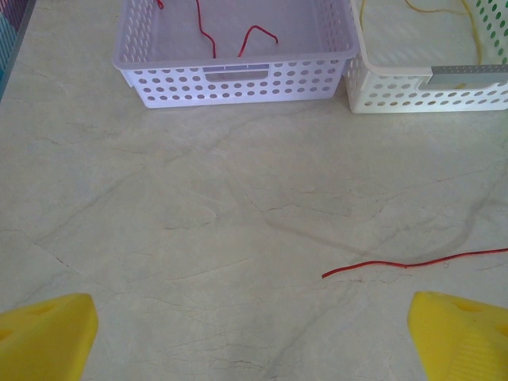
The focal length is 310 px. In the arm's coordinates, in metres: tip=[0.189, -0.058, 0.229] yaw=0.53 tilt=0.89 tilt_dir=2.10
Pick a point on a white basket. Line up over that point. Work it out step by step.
White basket: at (163, 55)
Where the gripper would land: (251, 327)
Error right in the picture ≈ -0.119 m
Error up in the picture ≈ 0.343 m
Picture right, in the arm's axes = (cos(yaw), sin(yaw)) = (cos(0.53), sin(0.53)) = (0.863, 0.506)
Picture up, in the arm's axes = (-sin(yaw), cos(yaw)) = (-0.506, 0.863)
Move = error right × picture right + error up × picture up = -0.119 × (0.863, 0.506) + 0.343 × (-0.506, 0.863) = (-0.276, 0.236) m
Goal = tip + move = (0.189, -0.058) + (-0.276, 0.236) = (-0.087, 0.178) m
Length of the move = √((-0.276)² + 0.236²) = 0.363 m
Lined up to begin with (within 0.02 m)? 0.363 ≥ 0.02, so no
